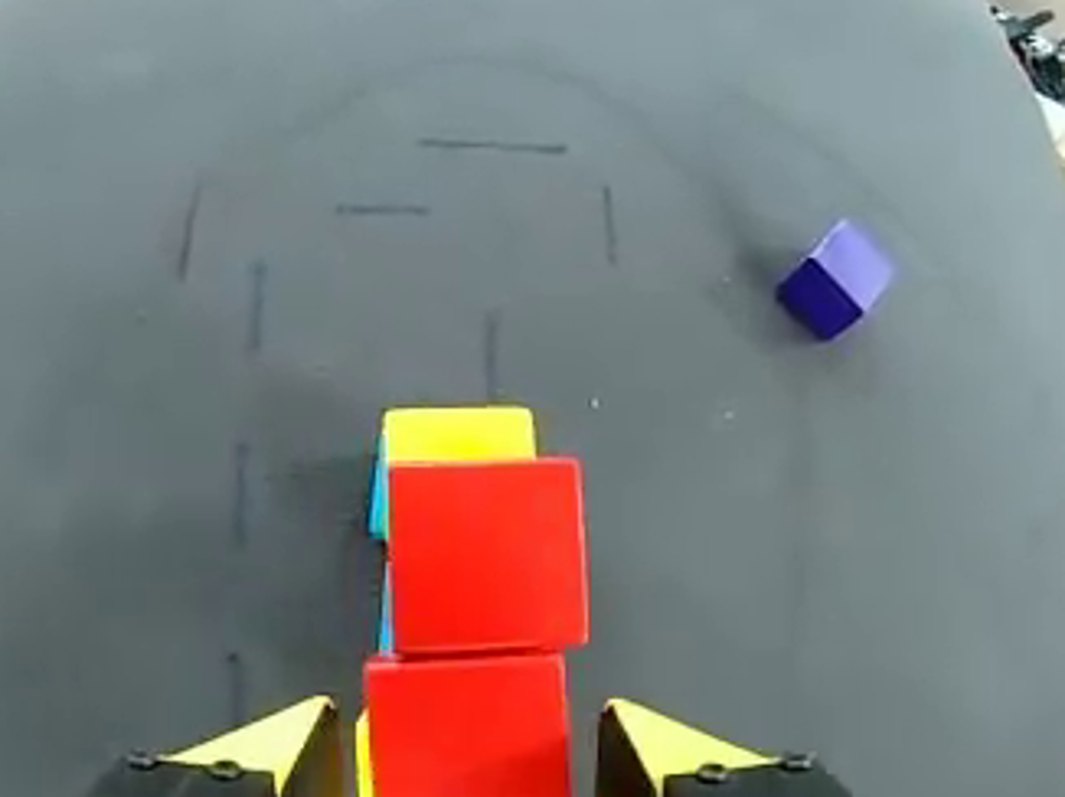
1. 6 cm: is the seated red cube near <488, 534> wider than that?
nope
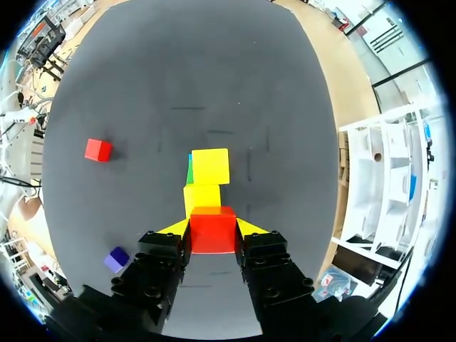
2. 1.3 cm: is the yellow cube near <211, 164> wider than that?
yep
